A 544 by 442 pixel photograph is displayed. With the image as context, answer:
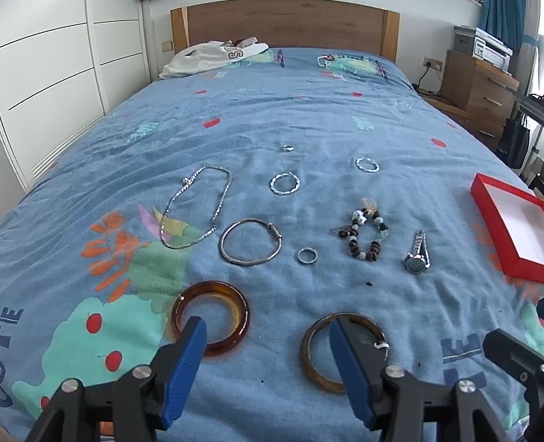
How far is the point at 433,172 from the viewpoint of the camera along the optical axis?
40.9 centimetres

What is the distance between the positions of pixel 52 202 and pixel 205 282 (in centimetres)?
41.6

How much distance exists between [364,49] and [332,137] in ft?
4.977

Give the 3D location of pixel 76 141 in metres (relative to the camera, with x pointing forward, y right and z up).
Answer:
(0.651, -0.631, 0.284)

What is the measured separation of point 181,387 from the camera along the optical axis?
71 millimetres

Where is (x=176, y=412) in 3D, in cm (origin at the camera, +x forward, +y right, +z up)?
(6.2, -3.1, -6.0)

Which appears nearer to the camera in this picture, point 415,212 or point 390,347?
point 390,347

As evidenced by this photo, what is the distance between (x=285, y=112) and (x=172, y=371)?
0.612 meters

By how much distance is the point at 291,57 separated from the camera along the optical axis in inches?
48.80

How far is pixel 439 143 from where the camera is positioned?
0.537 m

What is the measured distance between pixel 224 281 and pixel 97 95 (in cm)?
149.4

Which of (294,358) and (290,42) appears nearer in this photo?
(294,358)

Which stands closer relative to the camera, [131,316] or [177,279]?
[131,316]

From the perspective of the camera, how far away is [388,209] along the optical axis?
319 millimetres

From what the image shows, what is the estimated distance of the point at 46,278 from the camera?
246mm

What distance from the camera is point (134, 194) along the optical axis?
0.351m

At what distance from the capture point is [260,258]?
274 mm
